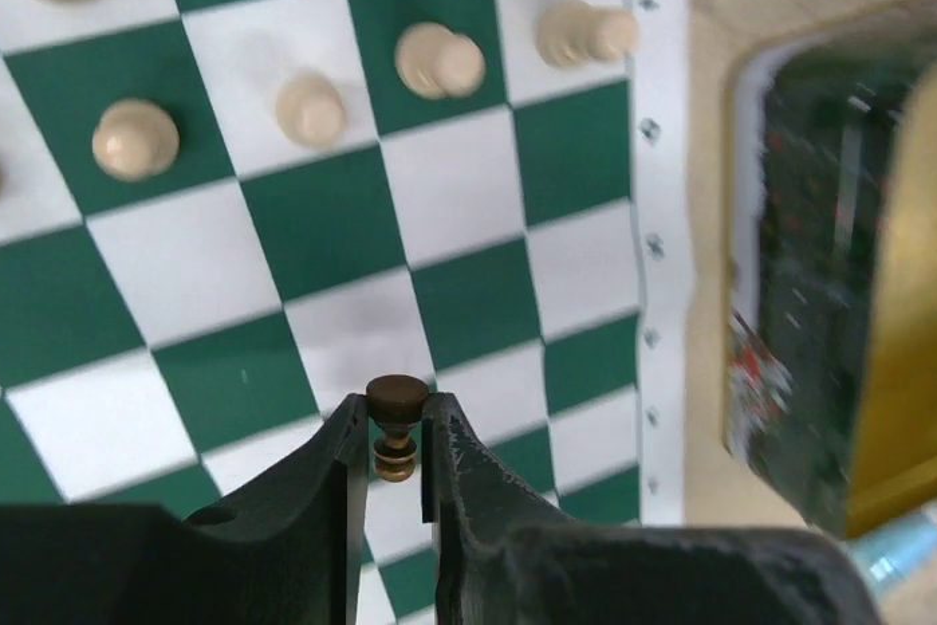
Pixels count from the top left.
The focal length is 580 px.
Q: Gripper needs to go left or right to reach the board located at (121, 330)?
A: From the hand's current position, the board located at (121, 330) is to the left.
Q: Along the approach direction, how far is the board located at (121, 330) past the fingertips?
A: Moving straight along its axis, the tool tip reaches the level of the board located at (121, 330) after 1.5 centimetres.
